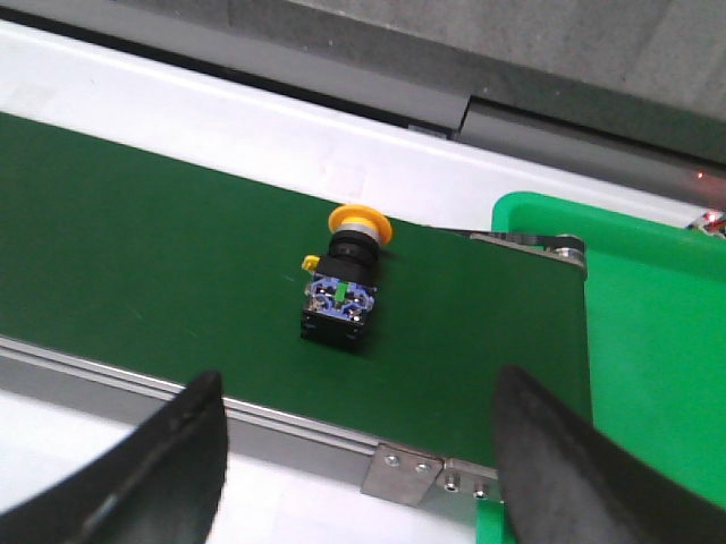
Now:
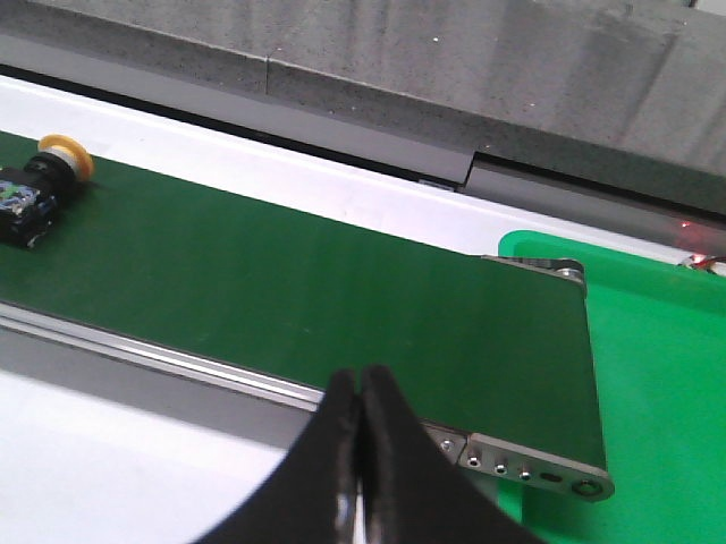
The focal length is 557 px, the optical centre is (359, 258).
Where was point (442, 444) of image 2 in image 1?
[417, 468]
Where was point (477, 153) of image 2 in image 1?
[473, 97]
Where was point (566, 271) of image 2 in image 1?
[565, 251]
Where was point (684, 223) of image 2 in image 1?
[701, 175]
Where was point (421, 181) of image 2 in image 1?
[410, 127]
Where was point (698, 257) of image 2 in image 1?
[712, 216]
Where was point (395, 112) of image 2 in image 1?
[379, 49]
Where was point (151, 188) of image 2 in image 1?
[87, 156]
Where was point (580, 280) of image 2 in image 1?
[580, 262]
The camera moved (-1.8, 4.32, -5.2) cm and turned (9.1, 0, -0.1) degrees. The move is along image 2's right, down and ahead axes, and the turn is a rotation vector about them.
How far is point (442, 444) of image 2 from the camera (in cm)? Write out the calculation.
Same point in image 1: (417, 468)
Lens distortion: small
With the camera's turn undone = (417, 468) rotated by (-9.1, 0, 0.1) degrees = (421, 577)
Disparity in y = 577 - 444 = 133 px
Pixels from centre = 577 - 258 = 319 px
Depth = (focal length * move down - pixels from centre * move ahead) / disparity = (557 * 4.32 - 319 * (-5.2)) / 133 = (2406.24 - (-1658.8)) / 133 = 4065.04 / 133 = 30.6 cm
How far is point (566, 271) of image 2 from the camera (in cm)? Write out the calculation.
Same point in image 1: (565, 251)
Lens distortion: small
With the camera's turn undone = (565, 251) rotated by (-9.1, 0, 0.1) degrees = (567, 340)
Disparity in y = 340 - 271 = 69 px
Pixels from centre = 340 - 258 = 82 px
Depth = (focal length * move down - pixels from centre * move ahead) / disparity = (557 * 4.32 - 82 * (-5.2)) / 69 = (2406.24 - (-426.4)) / 69 = 2832.64 / 69 = 41.1 cm
